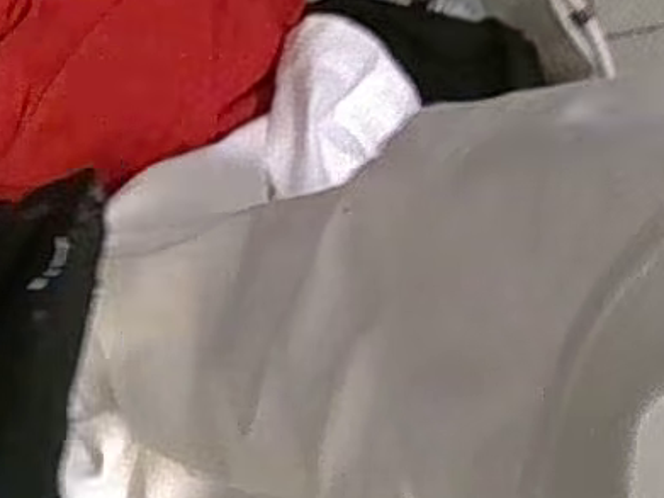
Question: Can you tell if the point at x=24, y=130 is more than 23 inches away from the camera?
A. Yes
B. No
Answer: B.

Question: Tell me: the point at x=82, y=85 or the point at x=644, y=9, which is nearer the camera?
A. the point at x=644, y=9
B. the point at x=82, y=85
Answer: B.

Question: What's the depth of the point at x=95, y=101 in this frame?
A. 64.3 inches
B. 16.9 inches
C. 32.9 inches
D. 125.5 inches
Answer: B.

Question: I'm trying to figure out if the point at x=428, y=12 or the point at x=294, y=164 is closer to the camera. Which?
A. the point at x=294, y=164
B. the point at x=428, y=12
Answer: A.

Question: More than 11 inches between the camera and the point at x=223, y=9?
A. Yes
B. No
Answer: A.

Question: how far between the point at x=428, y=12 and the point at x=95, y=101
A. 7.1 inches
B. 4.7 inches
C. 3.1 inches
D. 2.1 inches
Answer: A.

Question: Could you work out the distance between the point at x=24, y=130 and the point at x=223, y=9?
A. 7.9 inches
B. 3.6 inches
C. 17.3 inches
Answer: B.

